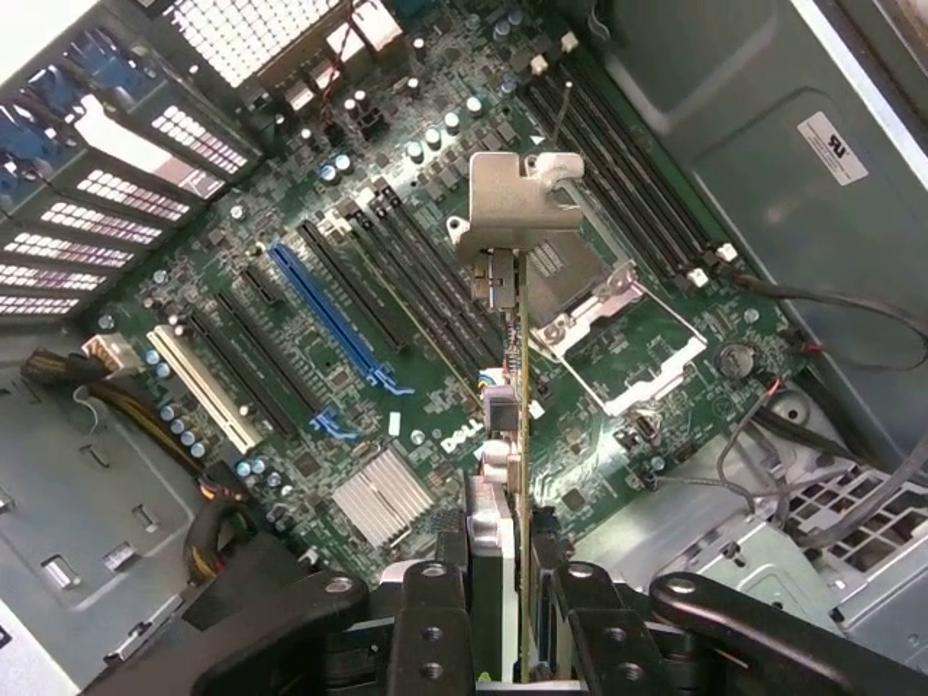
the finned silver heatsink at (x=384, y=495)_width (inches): 1.8
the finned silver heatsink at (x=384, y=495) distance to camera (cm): 32.4
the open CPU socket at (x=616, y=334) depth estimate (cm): 32.8
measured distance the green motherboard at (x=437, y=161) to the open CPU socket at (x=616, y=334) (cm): 14.2
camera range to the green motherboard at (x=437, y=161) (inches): 12.6
